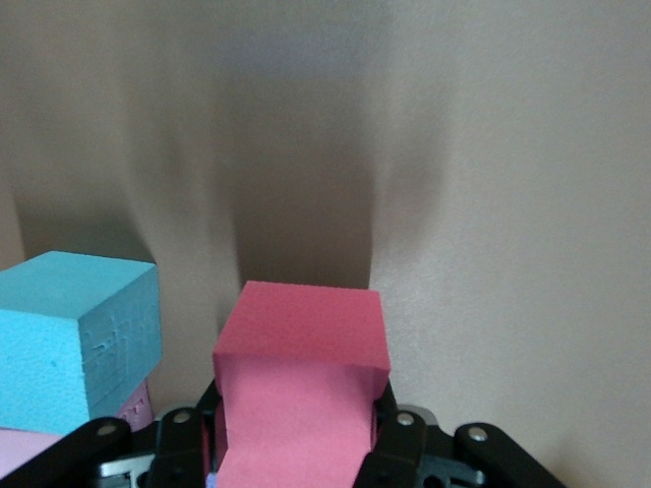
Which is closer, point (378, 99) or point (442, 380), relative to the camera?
point (378, 99)

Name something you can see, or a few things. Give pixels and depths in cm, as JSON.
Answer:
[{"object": "red block", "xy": [302, 391], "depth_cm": 12.9}]

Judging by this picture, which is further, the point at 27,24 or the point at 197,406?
the point at 27,24

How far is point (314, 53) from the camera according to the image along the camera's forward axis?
16.8 centimetres

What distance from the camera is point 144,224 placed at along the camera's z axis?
19.9cm

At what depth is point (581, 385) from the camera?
20.7 cm

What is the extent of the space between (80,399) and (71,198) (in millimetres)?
99

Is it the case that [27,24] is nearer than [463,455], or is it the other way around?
[463,455]

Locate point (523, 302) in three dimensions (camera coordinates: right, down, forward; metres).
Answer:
(0.097, 0.027, 0.195)

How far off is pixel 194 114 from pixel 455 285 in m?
0.148

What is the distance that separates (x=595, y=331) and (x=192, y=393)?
0.725 ft

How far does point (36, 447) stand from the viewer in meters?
0.171

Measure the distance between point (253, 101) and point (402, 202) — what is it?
0.082 m

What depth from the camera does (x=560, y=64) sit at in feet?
0.530

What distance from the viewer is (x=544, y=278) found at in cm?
19.1

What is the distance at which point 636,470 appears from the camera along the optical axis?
0.726 feet

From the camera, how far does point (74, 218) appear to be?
7.91 inches

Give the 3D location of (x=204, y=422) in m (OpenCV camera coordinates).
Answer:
(-0.037, 0.052, 0.117)
